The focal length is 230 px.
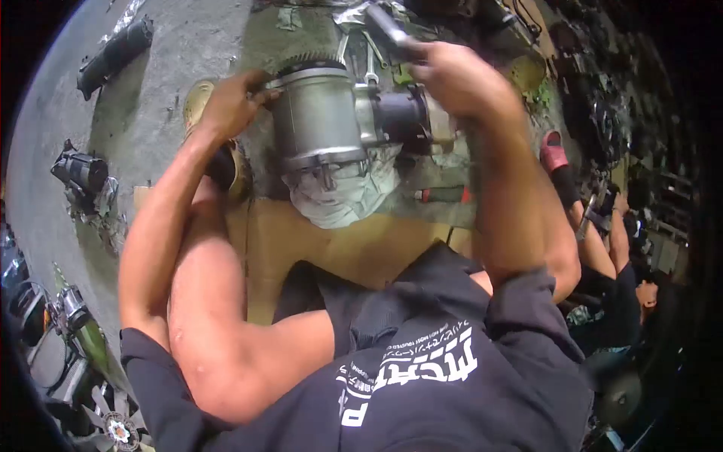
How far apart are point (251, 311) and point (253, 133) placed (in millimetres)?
436

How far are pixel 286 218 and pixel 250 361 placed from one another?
13.91 inches

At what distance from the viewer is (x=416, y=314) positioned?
0.32 meters

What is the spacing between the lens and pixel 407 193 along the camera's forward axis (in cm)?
50.9

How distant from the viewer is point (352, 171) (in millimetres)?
427

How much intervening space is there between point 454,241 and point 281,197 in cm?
42.8

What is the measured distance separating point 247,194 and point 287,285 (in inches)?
8.55

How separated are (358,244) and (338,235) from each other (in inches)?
1.98

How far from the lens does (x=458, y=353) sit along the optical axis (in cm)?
22.1

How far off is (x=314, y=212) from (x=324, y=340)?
26.5 cm

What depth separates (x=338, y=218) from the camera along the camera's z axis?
497mm

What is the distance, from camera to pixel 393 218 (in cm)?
52.1

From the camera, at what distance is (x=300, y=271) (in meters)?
0.46

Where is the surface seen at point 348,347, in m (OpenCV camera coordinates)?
(-0.007, 0.185, 0.342)

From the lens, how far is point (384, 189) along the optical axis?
0.46 metres

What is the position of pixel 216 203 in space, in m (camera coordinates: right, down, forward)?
(-0.216, -0.046, 0.321)

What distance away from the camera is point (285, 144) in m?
0.33

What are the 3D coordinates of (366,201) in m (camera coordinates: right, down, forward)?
(0.026, -0.060, 0.452)
